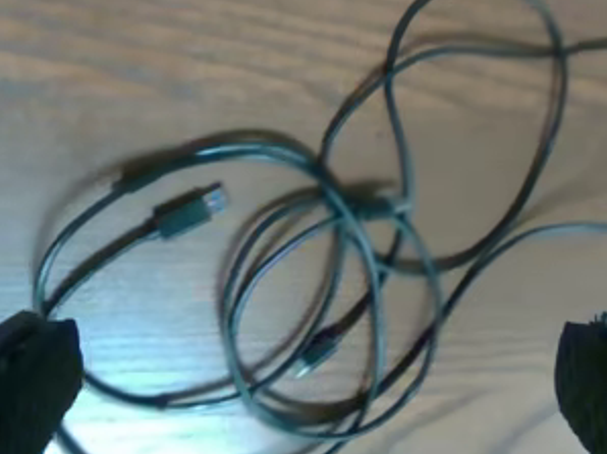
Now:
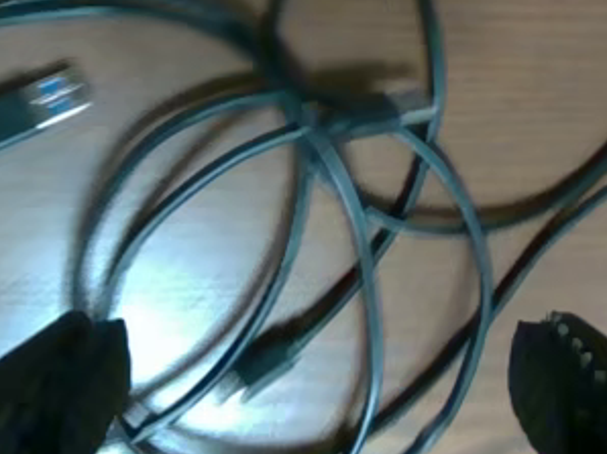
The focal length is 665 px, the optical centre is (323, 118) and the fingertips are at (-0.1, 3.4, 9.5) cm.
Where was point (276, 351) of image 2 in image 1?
[324, 344]
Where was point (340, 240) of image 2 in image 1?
[358, 279]
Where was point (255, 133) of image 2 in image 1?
[318, 219]
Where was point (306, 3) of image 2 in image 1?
[340, 148]
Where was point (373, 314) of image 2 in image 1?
[378, 322]
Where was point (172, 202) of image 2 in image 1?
[273, 258]
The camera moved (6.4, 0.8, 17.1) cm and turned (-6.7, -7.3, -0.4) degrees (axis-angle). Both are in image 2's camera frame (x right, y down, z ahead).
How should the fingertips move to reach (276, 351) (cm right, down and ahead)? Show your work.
Same point in image 1: (324, 344)
Lens distortion: small
With the camera's turn undone = (324, 344) rotated by (6.7, 7.3, 0.4) degrees = (407, 262)
Disparity in x = 407 − 276 = 131 px
Pixels from centre = 407 − 323 = 84 px
Depth = (focal length × move right − pixels from centre × move ahead) ÷ disparity = (665 × 6.4 − 84 × 17.1) ÷ 131 = (4256 − 1436.4) ÷ 131 = 2819.6 ÷ 131 = 21.5 cm
Right of the camera = (x − centre x) × depth ÷ focal length = (276 − 323) × 21.5 ÷ 665 = -1.5 cm
Down from the camera = (y − centre y) × depth ÷ focal length = (351 − 118) × 21.5 ÷ 665 = 7.5 cm
Offset = (right, down, depth) − fingertips = (-1.5, 7.5, 21.5) − (-0.1, 3.4, 9.5) = (-1.4, 4.1, 12.0) cm
Between the fingers? no
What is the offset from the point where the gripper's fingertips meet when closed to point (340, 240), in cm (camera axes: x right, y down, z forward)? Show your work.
Same point in image 1: (358, 279)
Lens distortion: small
With the camera's turn undone = (358, 279) rotated by (6.7, 7.3, 0.4) degrees = (442, 201)
Disparity in x = 442 − 340 = 102 px
Pixels from centre = 442 − 323 = 119 px
Depth = (focal length × move right − pixels from centre × move ahead) ÷ disparity = (665 × 6.4 − 119 × 17.1) ÷ 102 = (4256 − 2034.9) ÷ 102 = 2221.1 ÷ 102 = 21.8 cm
Right of the camera = (x − centre x) × depth ÷ focal length = (340 − 323) × 21.8 ÷ 665 = 0.6 cm
Down from the camera = (y − centre y) × depth ÷ focal length = (240 − 118) × 21.8 ÷ 665 = 4.0 cm
Offset = (right, down, depth) − fingertips = (0.6, 4.0, 21.8) − (-0.1, 3.4, 9.5) = (0.7, 0.6, 12.3) cm
Between the fingers? no
